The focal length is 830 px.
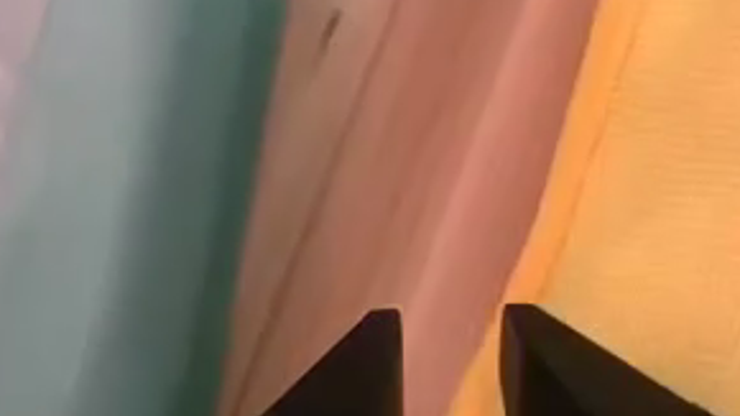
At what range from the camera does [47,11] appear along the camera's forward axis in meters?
0.187

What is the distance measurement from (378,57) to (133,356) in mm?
86

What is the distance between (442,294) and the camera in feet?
0.533

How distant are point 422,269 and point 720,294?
2.24 inches

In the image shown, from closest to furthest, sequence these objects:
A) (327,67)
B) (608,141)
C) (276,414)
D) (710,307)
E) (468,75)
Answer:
(276,414)
(710,307)
(608,141)
(468,75)
(327,67)

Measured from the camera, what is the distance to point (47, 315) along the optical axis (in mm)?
164

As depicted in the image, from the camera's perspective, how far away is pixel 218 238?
18.4 centimetres

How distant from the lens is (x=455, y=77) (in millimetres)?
179

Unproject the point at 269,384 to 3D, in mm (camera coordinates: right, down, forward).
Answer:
(-21, 37, 176)

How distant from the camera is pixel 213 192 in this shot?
18.1cm

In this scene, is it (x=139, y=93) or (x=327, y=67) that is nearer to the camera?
(x=139, y=93)

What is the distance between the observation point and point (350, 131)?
189 millimetres

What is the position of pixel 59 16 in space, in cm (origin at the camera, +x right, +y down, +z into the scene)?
(-7.0, -4.3, 18.4)

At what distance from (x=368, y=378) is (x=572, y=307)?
0.074m

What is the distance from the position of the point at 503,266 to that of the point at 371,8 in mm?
76

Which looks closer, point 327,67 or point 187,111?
point 187,111

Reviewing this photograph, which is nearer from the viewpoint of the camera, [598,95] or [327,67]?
[598,95]

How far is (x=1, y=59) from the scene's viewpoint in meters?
0.191

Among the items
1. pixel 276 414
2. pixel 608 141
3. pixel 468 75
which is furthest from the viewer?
pixel 468 75

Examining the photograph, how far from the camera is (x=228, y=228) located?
0.189 metres

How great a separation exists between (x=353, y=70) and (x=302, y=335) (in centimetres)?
6.3

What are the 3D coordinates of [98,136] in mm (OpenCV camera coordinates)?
(-56, -15, 171)
